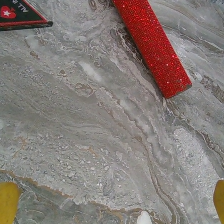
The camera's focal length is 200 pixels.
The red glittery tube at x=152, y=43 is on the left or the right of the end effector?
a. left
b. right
b. right
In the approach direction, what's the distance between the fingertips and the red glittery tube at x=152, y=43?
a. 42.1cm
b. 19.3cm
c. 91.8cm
b. 19.3cm
